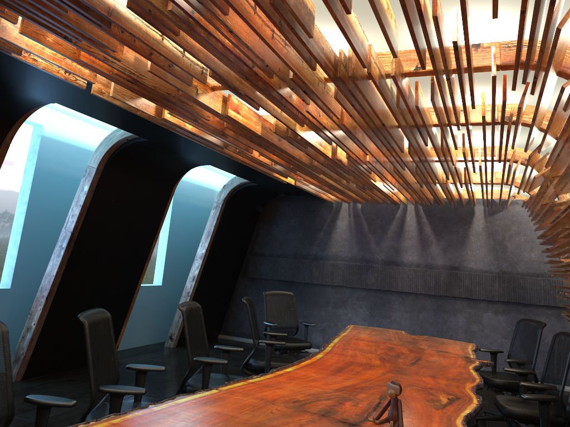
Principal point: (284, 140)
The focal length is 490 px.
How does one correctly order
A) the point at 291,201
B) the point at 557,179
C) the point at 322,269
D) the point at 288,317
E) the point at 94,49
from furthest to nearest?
the point at 291,201 → the point at 322,269 → the point at 288,317 → the point at 557,179 → the point at 94,49

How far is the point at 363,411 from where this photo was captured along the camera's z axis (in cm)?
298

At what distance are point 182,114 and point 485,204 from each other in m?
6.65

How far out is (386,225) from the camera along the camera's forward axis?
9.61 m

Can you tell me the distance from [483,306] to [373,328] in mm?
2656

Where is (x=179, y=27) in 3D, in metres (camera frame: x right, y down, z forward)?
(-0.60, -0.64, 2.78)

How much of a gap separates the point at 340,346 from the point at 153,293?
16.2 ft

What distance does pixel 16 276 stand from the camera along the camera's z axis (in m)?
6.51

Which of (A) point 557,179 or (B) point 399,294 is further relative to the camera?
(B) point 399,294

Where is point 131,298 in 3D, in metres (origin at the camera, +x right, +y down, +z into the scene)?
(-2.35, 2.43, 7.47)

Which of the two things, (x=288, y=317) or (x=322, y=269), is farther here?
(x=322, y=269)

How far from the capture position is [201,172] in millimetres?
10758

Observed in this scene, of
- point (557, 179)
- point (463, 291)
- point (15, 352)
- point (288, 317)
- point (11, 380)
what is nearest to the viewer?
point (11, 380)

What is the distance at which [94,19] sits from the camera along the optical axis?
2735 millimetres

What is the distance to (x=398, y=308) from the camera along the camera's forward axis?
9135 millimetres

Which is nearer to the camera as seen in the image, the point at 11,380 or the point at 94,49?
the point at 11,380

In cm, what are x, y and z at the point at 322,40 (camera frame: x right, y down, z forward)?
(24, -65, 315)

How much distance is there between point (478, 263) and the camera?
8.81 meters

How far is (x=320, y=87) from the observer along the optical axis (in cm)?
376

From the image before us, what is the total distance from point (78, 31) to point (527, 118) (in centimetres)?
383

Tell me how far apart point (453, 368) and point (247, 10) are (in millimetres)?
3899

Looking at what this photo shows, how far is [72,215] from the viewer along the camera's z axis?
624 cm

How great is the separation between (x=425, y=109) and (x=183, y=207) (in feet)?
22.9
